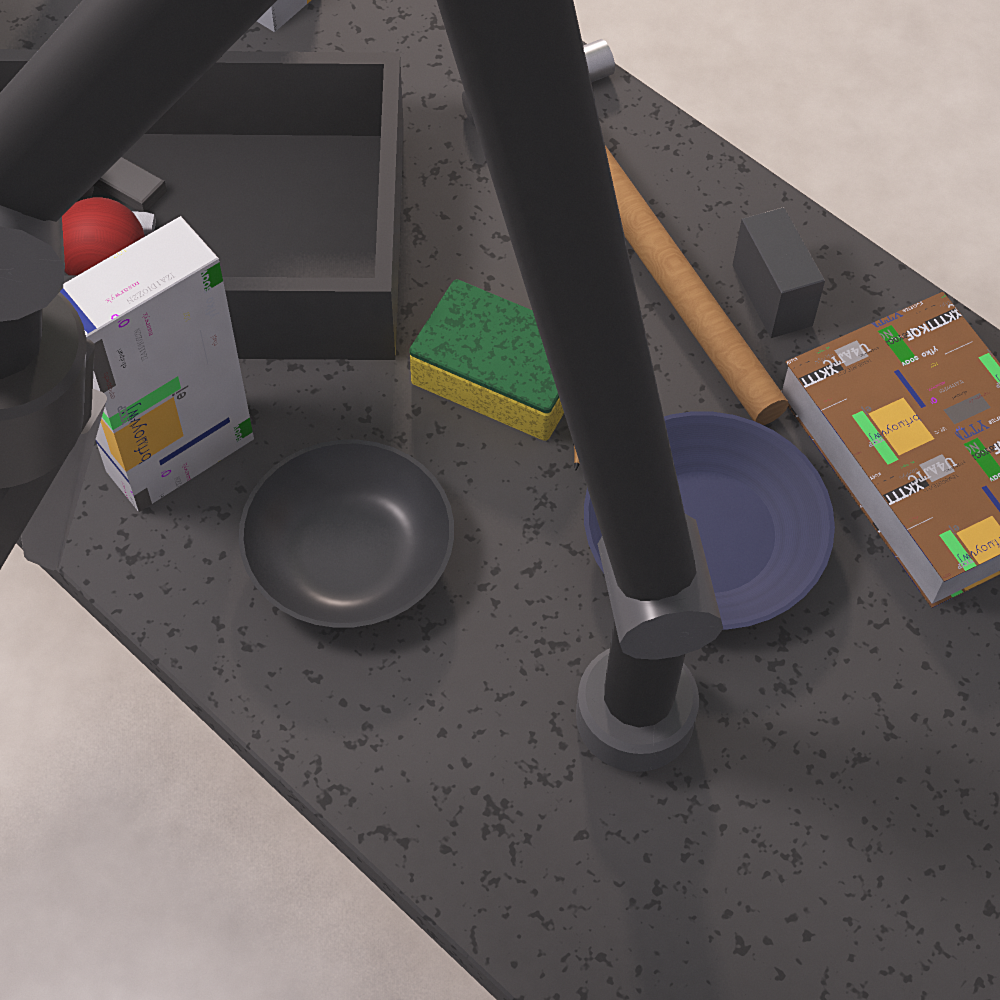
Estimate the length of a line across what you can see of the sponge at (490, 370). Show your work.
Physical size ≈ 7.4 cm
Edges: (474, 410), (519, 305)
Apparent size = √((519 - 474)² + (410 - 305)²) = 114 px
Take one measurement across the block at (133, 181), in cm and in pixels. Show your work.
Physical size ≈ 2.7 cm
Edges: (122, 201), (141, 168)
Apparent size = √((141 - 122)² + (201 - 168)²) = 38 px
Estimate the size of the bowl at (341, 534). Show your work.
Physical size ≈ 12.9 cm
Edges: (239, 534), (453, 534)
Apparent size = 453 - 239 = 214 px
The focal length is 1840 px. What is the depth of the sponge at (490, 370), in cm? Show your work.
Distance = focal length × physical size / apparent size = 1840 × 7.4 / 114 = 119.4 cm
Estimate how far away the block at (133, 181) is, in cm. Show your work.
Distance = focal length × physical size / apparent size = 1840 × 2.7 / 38 = 130.7 cm
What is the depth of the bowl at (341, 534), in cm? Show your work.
Distance = focal length × physical size / apparent size = 1840 × 12.9 / 214 = 110.9 cm
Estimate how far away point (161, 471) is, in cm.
113.1
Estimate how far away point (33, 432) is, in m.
0.680
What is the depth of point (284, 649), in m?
1.103
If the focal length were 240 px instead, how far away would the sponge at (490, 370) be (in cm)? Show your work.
Distance = focal length × physical size / apparent size = 240 × 7.4 / 114 = 15.6 cm
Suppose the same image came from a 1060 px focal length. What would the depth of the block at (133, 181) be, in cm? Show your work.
Distance = focal length × physical size / apparent size = 1060 × 2.7 / 38 = 75.3 cm
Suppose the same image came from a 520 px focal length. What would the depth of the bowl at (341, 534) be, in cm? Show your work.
Distance = focal length × physical size / apparent size = 520 × 12.9 / 214 = 31.3 cm
